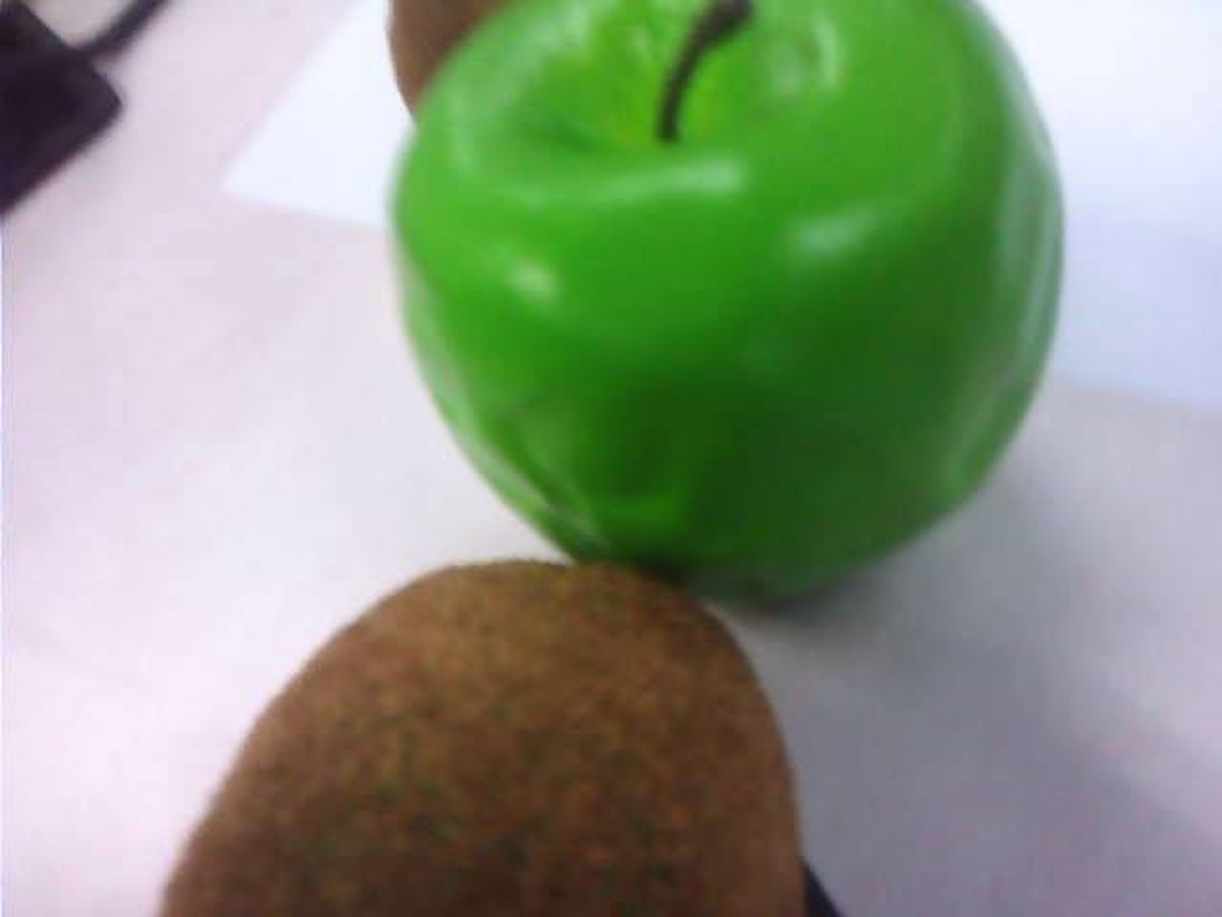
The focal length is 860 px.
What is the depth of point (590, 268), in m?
0.073
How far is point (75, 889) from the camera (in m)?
0.143
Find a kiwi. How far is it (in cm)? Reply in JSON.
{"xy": [497, 757], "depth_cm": 6.8}
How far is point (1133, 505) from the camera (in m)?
0.126
